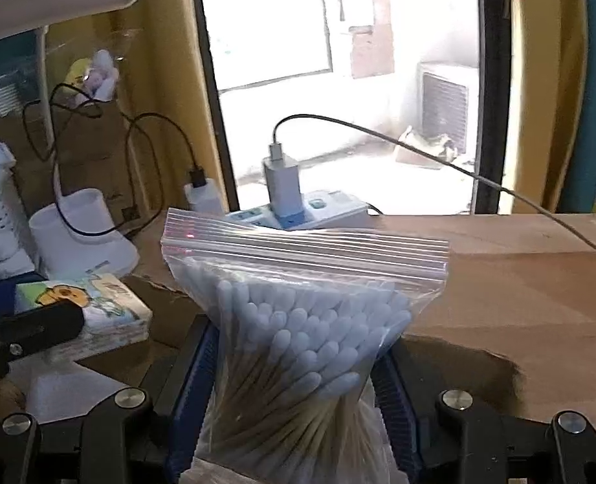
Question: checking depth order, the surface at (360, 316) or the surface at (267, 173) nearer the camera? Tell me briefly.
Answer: Looks like the surface at (360, 316).

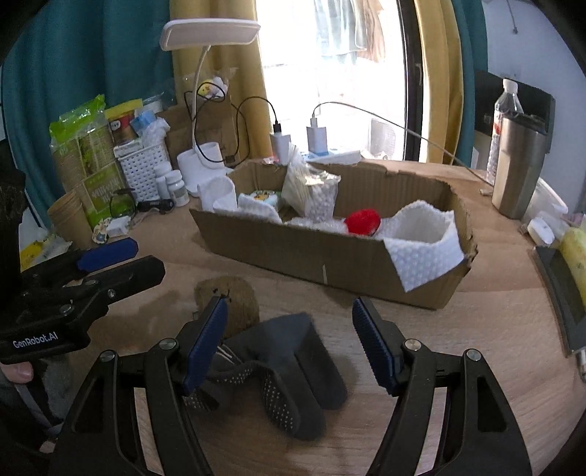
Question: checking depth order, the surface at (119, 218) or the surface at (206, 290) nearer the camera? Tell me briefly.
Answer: Looks like the surface at (206, 290).

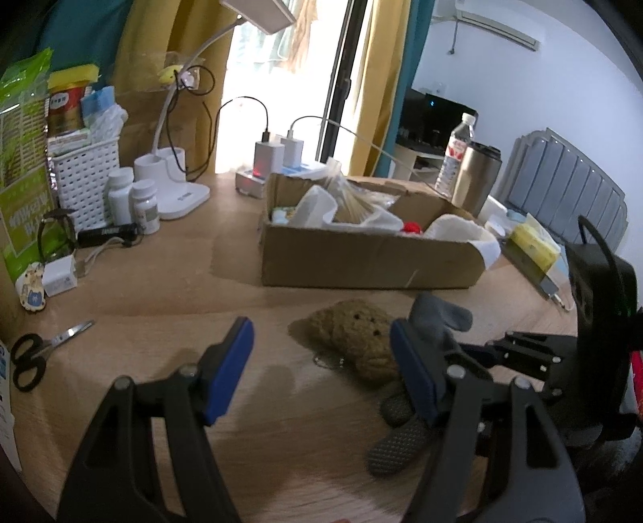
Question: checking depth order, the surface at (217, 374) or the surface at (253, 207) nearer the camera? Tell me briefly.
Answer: Looks like the surface at (217, 374).

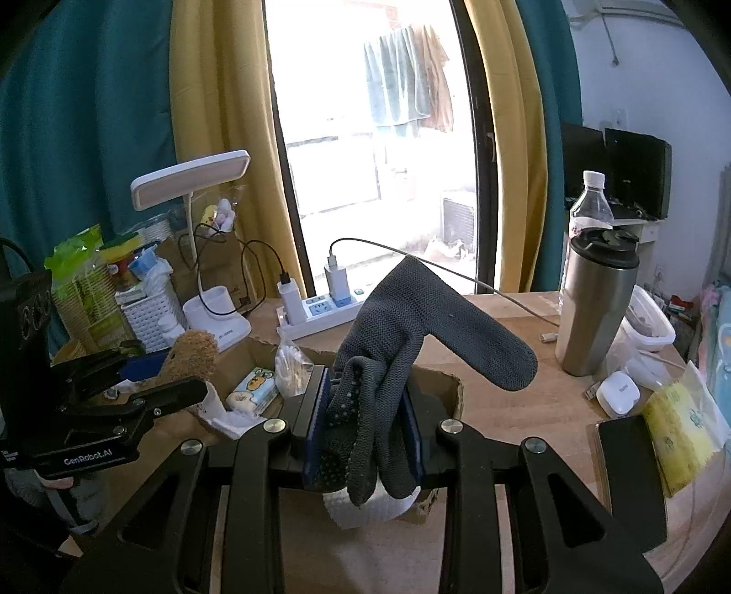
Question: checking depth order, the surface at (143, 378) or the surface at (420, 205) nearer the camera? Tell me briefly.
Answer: Looks like the surface at (143, 378).

